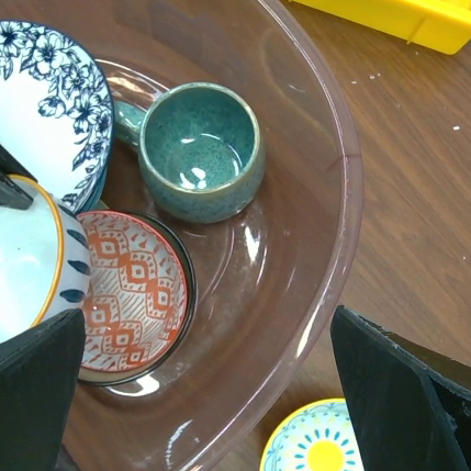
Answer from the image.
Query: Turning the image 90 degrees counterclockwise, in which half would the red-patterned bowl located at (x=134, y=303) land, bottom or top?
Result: Bottom
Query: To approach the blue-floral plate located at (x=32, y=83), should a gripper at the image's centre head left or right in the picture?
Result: Left
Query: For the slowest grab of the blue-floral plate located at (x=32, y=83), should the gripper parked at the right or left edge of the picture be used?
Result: Right
